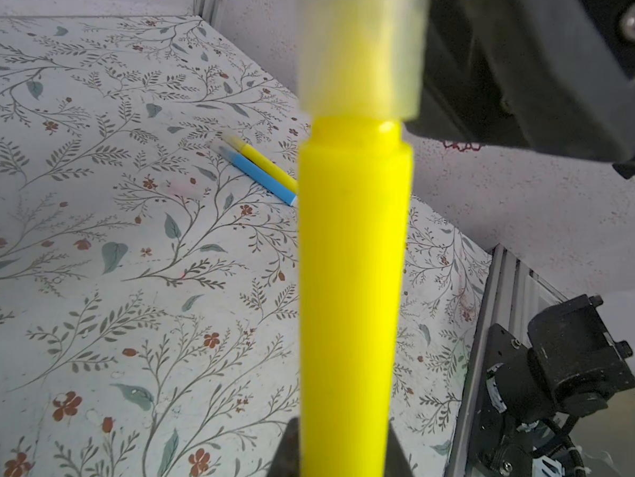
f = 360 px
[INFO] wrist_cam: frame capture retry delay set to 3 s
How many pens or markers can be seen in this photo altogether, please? There are three pens or markers in view.
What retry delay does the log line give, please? 3 s
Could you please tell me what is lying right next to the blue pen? A yellow pen
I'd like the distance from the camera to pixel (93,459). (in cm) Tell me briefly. Its depth is about 24.5 centimeters.
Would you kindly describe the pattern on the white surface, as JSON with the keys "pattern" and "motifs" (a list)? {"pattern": "floral", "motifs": ["flowers", "leaves", "branches"]}
